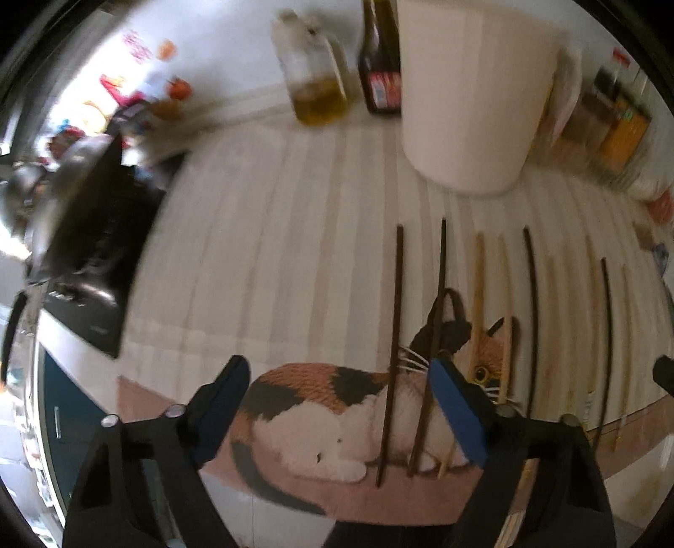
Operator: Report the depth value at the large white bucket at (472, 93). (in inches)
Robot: About 5.6 in.
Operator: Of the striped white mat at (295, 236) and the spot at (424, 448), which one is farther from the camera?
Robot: Probably the striped white mat at (295, 236).
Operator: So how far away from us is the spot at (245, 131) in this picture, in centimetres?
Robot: Somewhere near 37.9 cm.
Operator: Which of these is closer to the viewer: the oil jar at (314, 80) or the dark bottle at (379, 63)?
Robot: The dark bottle is closer to the camera.
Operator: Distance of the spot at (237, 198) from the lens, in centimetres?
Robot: Estimated at 31.8 cm.
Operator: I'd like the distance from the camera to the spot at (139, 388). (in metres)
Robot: Roughly 0.253 m from the viewpoint.
